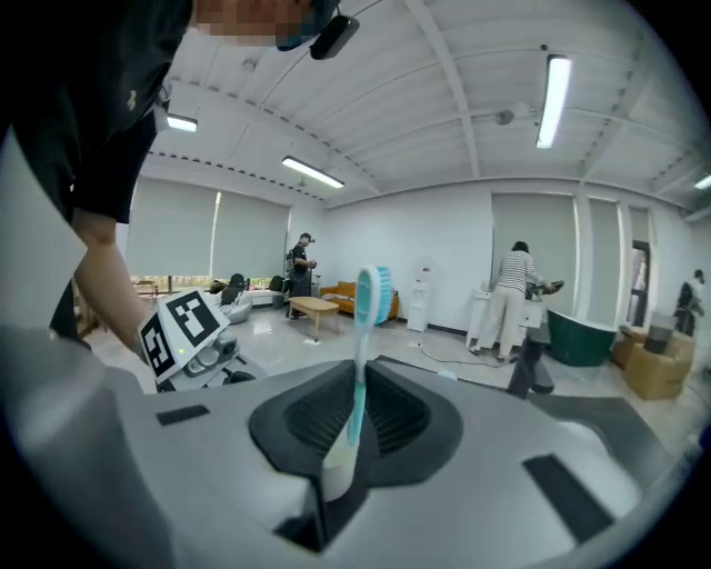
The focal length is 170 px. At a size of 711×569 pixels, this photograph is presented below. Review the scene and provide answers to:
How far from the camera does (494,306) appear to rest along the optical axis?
1745mm

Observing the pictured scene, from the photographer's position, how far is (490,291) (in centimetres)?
226.2

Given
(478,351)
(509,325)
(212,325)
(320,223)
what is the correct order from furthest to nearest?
(320,223) > (478,351) > (509,325) > (212,325)

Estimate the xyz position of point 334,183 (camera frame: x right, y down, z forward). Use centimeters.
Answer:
(-45.8, -170.0, 266.1)

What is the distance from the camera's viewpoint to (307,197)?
13.325ft

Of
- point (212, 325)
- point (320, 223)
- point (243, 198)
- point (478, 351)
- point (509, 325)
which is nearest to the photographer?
point (212, 325)

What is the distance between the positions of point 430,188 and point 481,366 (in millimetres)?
3055

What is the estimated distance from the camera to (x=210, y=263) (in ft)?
9.148

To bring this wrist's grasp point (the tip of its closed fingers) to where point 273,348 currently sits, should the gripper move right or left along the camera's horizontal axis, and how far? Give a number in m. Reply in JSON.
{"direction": "left", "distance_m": 1.055}

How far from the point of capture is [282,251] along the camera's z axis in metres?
3.970

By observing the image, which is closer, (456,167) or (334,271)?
(456,167)

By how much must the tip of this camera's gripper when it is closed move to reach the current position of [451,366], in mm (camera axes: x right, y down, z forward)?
(1029, 906, 1545)

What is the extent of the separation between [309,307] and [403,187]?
2.829 metres

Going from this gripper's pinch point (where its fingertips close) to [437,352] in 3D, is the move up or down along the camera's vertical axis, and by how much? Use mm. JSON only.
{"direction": "down", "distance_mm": 874}

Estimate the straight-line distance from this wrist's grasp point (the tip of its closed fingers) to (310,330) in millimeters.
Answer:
2610

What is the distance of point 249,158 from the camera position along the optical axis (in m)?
2.263

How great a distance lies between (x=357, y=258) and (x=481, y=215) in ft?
8.723

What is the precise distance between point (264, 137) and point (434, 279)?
3.591 m

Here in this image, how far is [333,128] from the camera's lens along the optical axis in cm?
174.9

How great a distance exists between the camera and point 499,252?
225.1cm

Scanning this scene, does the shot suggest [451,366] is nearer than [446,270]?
Yes

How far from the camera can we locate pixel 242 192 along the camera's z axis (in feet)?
9.540

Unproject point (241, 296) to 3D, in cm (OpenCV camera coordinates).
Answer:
(-226.7, 27.6, 278.4)

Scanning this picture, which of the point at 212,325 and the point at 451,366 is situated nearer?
the point at 212,325

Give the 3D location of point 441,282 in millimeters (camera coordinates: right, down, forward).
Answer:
(1412, 21, 2789)

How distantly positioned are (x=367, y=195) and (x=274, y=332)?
334.0 cm

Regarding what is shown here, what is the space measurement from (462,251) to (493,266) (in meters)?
0.569
